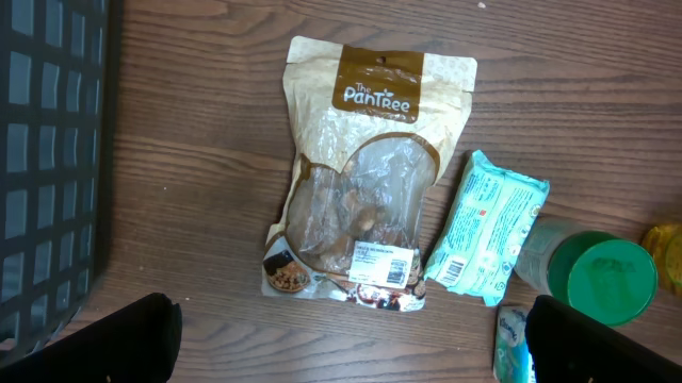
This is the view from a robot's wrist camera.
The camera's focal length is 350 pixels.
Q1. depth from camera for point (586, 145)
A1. around 315 millimetres

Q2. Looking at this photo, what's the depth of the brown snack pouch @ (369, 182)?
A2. around 281 millimetres

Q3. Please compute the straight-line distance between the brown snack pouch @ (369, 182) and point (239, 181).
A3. around 117 millimetres

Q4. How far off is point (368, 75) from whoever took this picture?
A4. around 278 millimetres

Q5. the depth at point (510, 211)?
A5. around 293 millimetres

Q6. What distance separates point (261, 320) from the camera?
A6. around 327 millimetres

